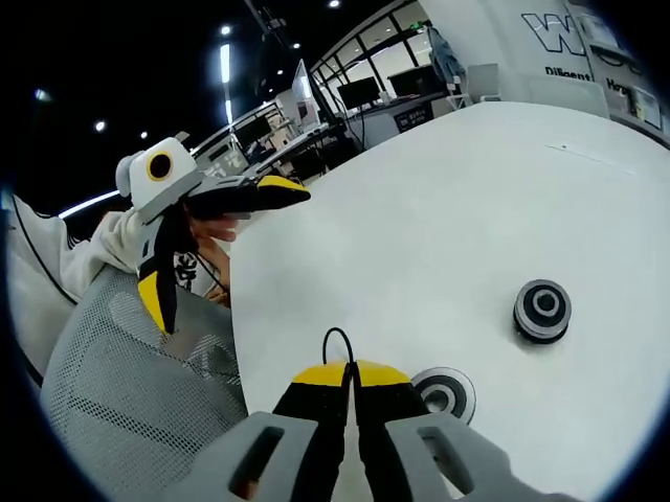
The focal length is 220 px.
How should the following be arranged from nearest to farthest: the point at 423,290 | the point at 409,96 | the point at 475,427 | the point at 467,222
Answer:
1. the point at 475,427
2. the point at 423,290
3. the point at 467,222
4. the point at 409,96

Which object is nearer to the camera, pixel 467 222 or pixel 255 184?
pixel 255 184

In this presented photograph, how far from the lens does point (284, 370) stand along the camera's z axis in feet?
0.538

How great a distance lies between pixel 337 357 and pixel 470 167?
0.313 metres

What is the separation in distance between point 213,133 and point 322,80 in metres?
3.032

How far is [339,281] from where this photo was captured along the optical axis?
0.722 feet

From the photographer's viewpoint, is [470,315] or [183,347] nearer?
[470,315]

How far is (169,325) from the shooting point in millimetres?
93

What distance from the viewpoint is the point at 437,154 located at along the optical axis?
0.366 m

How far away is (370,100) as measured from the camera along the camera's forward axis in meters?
2.184

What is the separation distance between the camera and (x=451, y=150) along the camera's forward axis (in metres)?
0.354

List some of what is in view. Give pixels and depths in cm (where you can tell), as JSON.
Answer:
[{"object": "bare metal wheel", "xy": [442, 392], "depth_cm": 9.0}, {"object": "ring", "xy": [337, 329]}]

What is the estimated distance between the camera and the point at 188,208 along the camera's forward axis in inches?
7.18

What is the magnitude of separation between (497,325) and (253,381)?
0.662ft

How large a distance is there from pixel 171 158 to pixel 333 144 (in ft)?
8.975

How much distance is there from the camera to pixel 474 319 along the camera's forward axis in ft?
0.422

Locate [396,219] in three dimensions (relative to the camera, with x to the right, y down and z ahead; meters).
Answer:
(0.061, -0.046, 0.258)

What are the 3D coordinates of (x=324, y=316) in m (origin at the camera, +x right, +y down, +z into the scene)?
(-0.019, 0.053, 0.193)
